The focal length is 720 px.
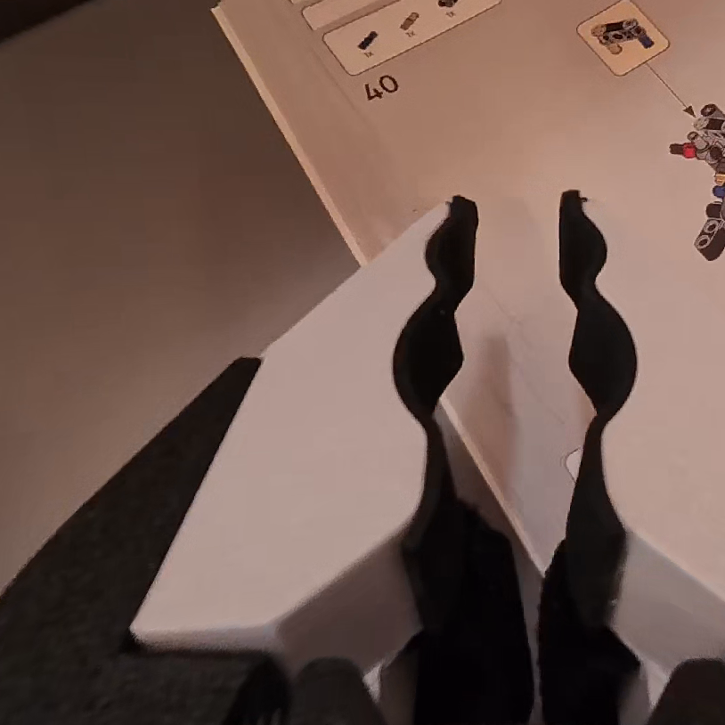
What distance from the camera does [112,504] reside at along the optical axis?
0.279 ft

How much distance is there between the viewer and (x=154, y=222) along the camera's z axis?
0.199 meters

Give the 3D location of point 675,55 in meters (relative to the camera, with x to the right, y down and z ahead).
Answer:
(0.093, -0.092, 0.193)

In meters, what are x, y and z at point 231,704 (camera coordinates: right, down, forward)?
(-0.009, 0.027, 0.065)

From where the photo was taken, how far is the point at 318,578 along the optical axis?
7.3 centimetres

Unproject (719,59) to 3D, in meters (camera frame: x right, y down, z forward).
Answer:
(0.107, -0.091, 0.190)

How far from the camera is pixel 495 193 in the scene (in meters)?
0.190

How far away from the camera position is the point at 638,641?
2.84 inches

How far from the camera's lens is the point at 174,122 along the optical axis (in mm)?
206

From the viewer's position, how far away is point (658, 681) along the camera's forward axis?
14.3cm

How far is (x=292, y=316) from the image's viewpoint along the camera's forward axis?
189 mm

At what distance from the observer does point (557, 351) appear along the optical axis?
0.582ft
